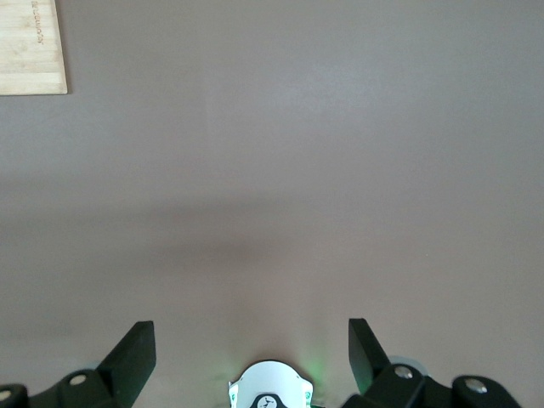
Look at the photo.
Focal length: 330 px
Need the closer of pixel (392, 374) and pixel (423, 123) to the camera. Pixel (392, 374).
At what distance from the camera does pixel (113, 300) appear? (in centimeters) Approximately 70.3 cm.
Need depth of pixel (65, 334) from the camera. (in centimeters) Approximately 72.3 cm.
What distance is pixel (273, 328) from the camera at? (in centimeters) Approximately 70.8 cm.
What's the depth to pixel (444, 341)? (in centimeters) Approximately 70.3 cm.
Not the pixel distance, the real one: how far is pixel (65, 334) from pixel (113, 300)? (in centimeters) Approximately 14.5 cm.
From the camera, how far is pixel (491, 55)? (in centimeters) Approximately 59.0 cm.
